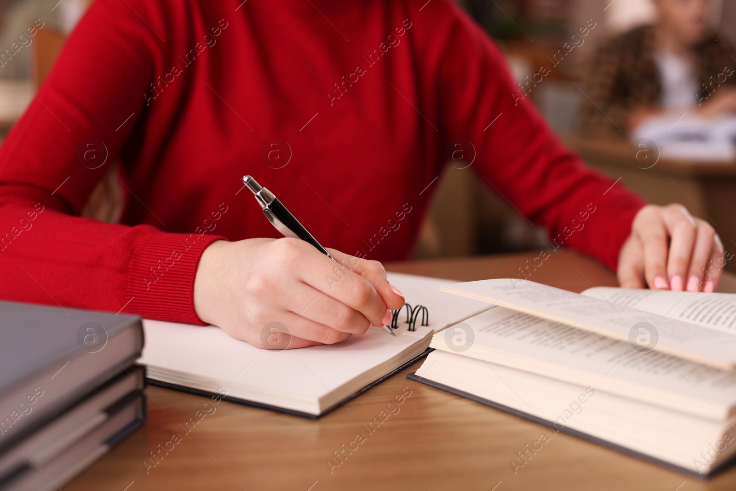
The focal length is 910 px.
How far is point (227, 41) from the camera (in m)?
0.763
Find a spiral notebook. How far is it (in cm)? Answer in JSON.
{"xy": [300, 367], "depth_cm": 49.0}
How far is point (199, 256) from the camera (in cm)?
54.1
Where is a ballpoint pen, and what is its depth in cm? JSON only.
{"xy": [287, 221], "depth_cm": 53.4}
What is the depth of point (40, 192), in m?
0.637
